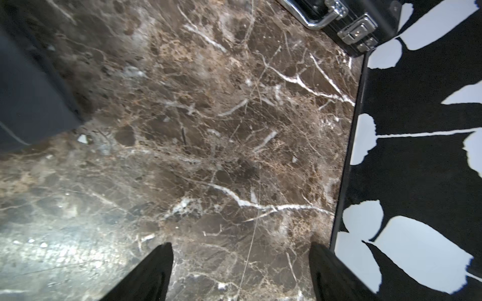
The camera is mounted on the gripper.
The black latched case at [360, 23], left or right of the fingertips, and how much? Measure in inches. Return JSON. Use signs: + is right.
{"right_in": 6.4}

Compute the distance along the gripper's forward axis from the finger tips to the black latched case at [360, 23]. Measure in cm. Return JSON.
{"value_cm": 21.6}

